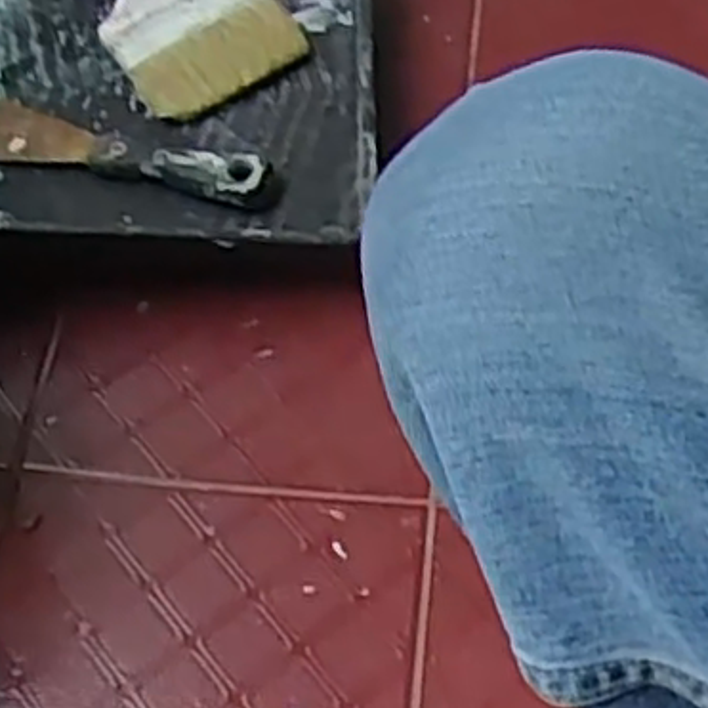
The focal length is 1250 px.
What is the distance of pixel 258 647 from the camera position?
55.1cm

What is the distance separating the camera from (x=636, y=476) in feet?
0.802

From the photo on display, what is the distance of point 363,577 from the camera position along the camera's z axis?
56.9 cm

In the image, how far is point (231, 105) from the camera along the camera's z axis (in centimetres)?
70.0

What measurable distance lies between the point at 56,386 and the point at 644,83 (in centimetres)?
43.9

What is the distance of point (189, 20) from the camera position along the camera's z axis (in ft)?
2.345

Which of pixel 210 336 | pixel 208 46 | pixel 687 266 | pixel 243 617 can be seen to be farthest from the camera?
pixel 208 46

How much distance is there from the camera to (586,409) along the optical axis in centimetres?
24.2

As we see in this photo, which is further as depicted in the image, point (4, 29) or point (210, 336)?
point (4, 29)

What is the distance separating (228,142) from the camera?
0.689 m

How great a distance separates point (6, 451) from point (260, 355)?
132mm

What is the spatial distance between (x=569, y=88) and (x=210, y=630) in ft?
1.215

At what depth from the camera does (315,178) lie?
67.2cm

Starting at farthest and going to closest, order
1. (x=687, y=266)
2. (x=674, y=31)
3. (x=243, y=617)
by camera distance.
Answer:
(x=674, y=31), (x=243, y=617), (x=687, y=266)

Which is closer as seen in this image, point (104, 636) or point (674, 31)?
point (104, 636)

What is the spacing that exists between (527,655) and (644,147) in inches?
4.47

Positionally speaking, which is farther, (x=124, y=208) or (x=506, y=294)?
(x=124, y=208)

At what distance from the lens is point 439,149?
266mm

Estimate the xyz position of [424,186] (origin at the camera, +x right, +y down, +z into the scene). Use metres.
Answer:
(0.015, -0.035, 0.258)

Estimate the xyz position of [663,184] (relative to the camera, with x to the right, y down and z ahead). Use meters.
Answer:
(0.060, -0.033, 0.240)

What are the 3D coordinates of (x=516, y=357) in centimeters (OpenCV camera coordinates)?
(3.2, 0.1, 24.3)

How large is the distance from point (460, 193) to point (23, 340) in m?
0.426

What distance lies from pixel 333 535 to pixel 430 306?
346mm
